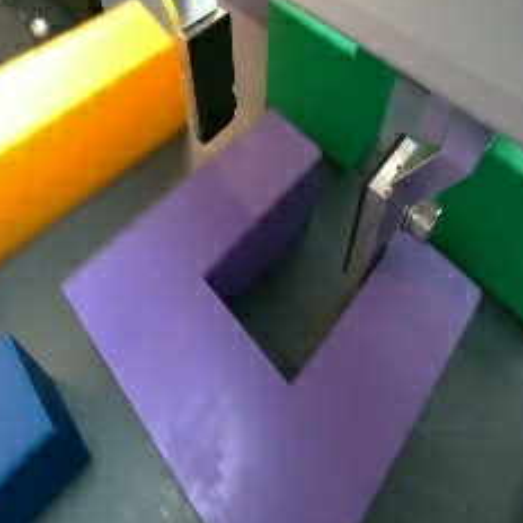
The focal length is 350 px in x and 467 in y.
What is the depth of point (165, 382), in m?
0.102
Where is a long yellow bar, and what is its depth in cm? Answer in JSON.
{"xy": [61, 120], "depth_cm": 14.3}
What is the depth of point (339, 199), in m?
0.174
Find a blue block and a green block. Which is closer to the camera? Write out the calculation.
Blue block: at (30, 447), depth ≈ 9.3 cm
Green block: at (337, 93), depth ≈ 16.4 cm
Depths: 9.3 < 16.4
Closer: blue block
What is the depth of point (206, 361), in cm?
10.5
